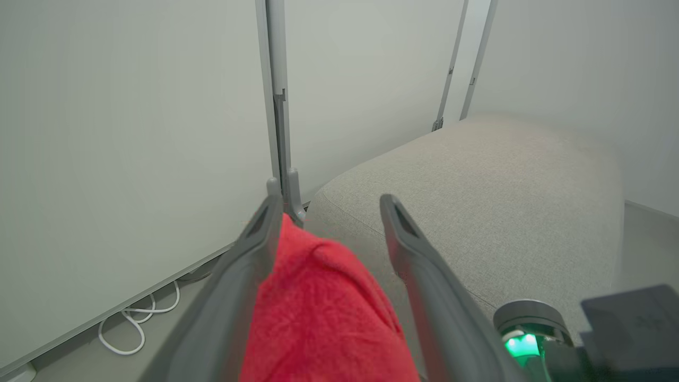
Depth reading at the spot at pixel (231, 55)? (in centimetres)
From the viewpoint of this photo, the spot at pixel (231, 55) is 58.4 cm away.

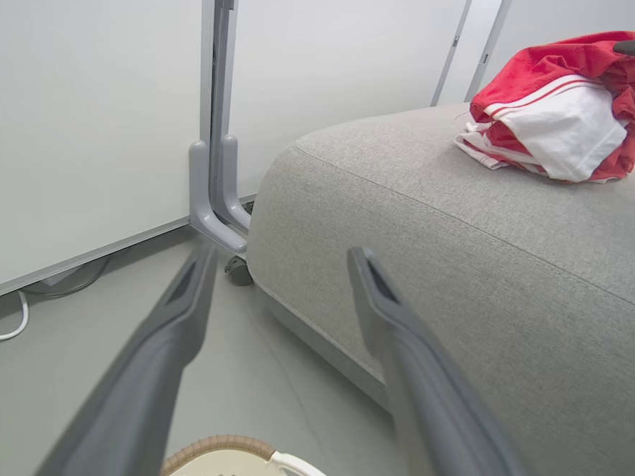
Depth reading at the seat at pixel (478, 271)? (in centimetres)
From the viewpoint of this photo, the seat at pixel (478, 271) is 32.4 cm away.

